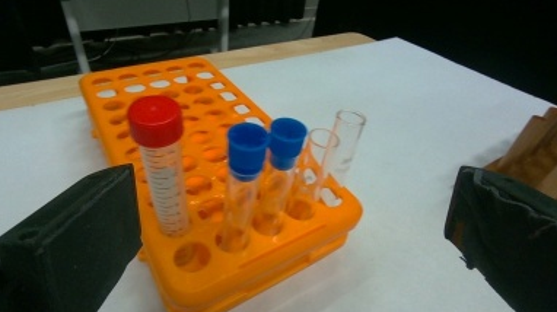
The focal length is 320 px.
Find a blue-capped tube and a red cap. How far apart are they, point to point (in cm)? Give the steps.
Blue-capped tube: at (248, 136), depth ≈ 12.3 cm
Red cap: at (153, 112), depth ≈ 12.0 cm
Difference in the image plane ≈ 3.7 cm
Depth difference = 12.3 - 12.0 = 0.3 cm
Straight-line distance = sqrt(difference in the image plane^2 + depth difference^2) = sqrt(3.7^2 + 0.3^2) = 3.7 cm
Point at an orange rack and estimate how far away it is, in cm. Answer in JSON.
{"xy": [207, 277], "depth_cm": 15.1}
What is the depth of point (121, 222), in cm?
7.8
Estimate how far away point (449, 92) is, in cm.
44.6
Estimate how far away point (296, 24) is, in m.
2.576
